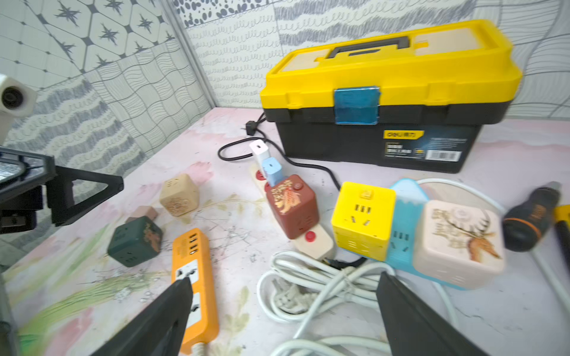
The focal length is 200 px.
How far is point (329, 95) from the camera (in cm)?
31.7
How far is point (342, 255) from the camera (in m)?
0.290
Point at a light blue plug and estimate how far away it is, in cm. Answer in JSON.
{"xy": [272, 166], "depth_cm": 35.1}
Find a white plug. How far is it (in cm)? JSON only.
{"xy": [260, 150], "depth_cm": 36.7}
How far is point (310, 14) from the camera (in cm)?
48.9
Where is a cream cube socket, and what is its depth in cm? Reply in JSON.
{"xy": [179, 193], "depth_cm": 39.8}
